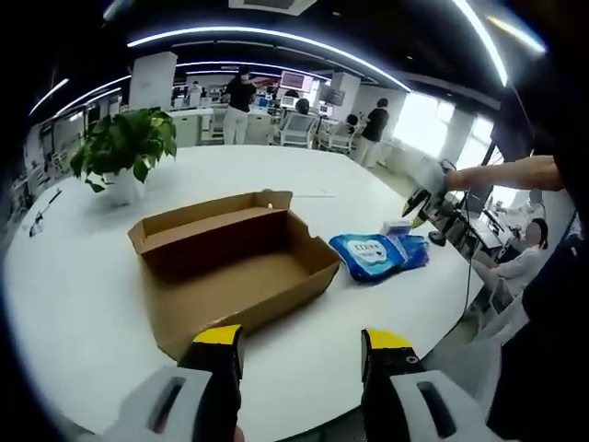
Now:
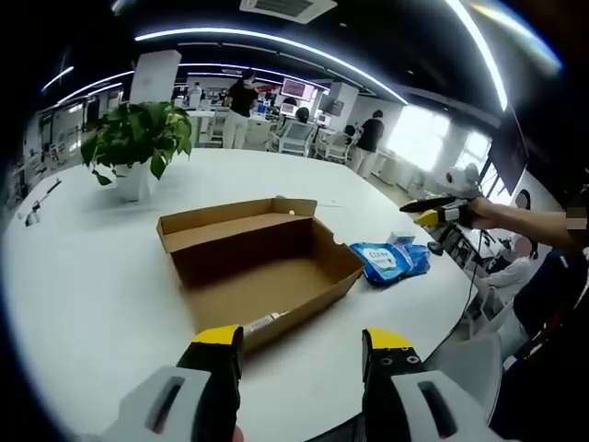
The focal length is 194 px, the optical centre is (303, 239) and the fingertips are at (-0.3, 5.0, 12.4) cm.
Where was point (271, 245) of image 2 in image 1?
[245, 240]
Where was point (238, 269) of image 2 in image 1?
[215, 265]
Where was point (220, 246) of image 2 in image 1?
[190, 243]
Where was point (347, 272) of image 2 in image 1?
[322, 266]
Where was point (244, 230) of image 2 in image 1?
[214, 227]
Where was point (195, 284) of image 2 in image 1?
[173, 281]
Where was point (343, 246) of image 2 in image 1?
[317, 239]
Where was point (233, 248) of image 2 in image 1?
[204, 245]
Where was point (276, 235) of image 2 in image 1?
[249, 229]
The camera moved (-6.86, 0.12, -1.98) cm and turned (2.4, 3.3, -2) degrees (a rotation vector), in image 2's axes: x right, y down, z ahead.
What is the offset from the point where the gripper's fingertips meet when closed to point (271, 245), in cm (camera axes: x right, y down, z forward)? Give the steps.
In image 1: (245, 240)
Lens distortion: small
Without the rotation = (245, 240) rotated by (-2.4, -3.3, 2) degrees = (232, 246)
Parallax in x = 232 - 271 = -39 px
Pixels from centre = 232 - 303 = -71 px
Depth = (focal length * move right - pixels from centre * move ahead) / parallax = (194 * (-6.86) - (-71) * (-1.98)) / (-39) = (-1330.84 - 140.58) / (-39) = -1471.42 / (-39) = 37.7 cm
Right of the camera = (x - centre x) * depth / focal length = (271 - 303) * 37.7 / 194 = -6.2 cm
Down from the camera = (y - centre y) * depth / focal length = (245 - 239) * 37.7 / 194 = 1.2 cm
Offset = (right, down, depth) - fingertips = (-6.2, 1.2, 37.7) - (-0.3, 5.0, 12.4) = (-5.9, -3.8, 25.3) cm
Between the fingers? no
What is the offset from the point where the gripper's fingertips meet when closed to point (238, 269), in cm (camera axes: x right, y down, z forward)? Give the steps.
In image 1: (215, 265)
Lens distortion: too large to triangulate
Depth by eye: about 35.1 cm
Right of the camera: about -12.3 cm
Down from the camera: about 5.6 cm
Offset = (right, down, depth) - fingertips = (-12.3, 5.6, 35.1) - (-0.3, 5.0, 12.4) = (-12.0, 0.6, 22.7) cm
Between the fingers? no
